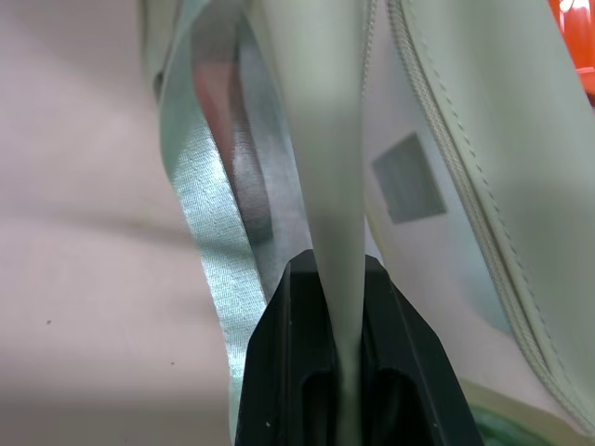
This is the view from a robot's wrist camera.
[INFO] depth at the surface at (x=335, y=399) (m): 0.062
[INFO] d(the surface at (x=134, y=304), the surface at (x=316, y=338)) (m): 0.155
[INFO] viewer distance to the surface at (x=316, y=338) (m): 0.063
